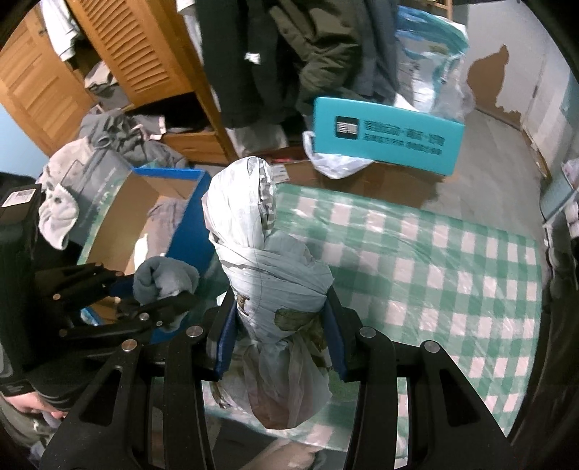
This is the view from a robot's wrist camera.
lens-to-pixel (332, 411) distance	230 millimeters.
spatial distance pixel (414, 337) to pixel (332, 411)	160 millimeters.
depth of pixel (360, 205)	349 millimeters.
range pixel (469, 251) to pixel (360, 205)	215 millimeters.
